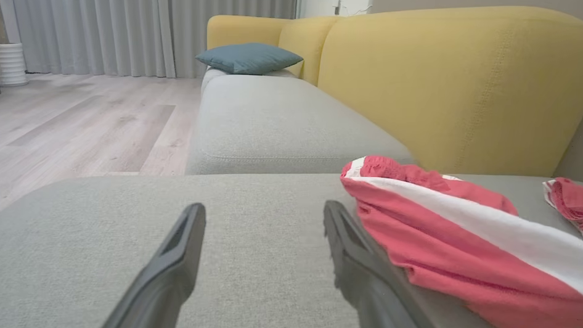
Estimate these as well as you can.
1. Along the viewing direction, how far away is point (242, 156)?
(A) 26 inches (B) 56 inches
A
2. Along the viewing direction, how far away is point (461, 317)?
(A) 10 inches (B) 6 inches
A
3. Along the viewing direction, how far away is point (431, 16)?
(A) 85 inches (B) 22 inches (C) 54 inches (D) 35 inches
D
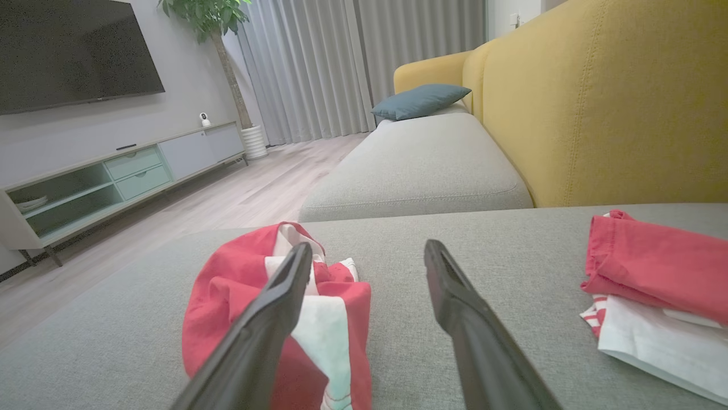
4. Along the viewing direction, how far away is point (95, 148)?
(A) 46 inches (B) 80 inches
B
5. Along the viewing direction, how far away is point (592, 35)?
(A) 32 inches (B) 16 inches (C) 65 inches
B
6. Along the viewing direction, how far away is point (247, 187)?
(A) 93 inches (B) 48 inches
A
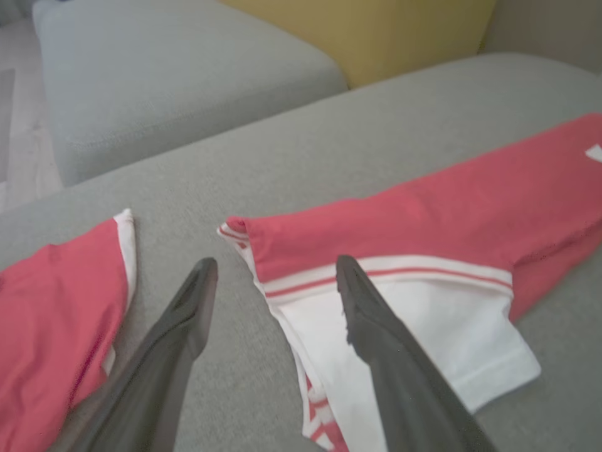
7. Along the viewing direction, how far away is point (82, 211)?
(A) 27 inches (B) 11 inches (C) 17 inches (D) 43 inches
B
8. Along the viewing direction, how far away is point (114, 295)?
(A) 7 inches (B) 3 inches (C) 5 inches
A
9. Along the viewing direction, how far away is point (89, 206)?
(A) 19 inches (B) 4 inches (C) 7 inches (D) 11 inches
D
